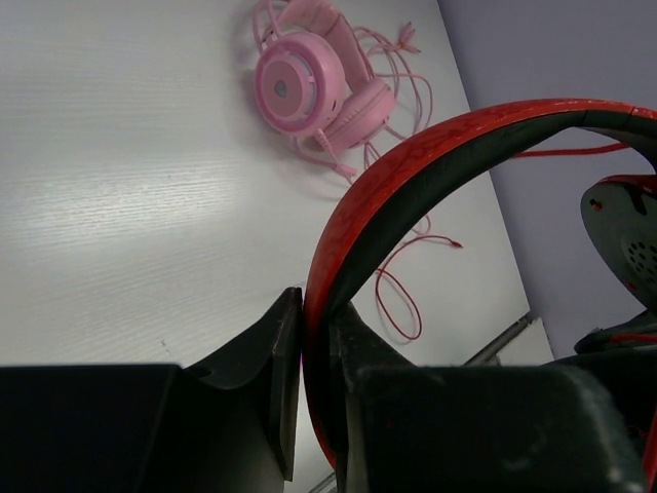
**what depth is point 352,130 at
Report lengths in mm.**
Somewhere near 441 millimeters.

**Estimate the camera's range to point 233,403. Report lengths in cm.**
4.5 centimeters or so.

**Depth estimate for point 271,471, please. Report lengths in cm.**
Looks like 7.4 centimeters.

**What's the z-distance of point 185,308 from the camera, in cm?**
Maybe 36.1 centimeters.

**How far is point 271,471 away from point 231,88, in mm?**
It comes to 436 millimeters.

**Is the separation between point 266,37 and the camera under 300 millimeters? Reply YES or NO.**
NO

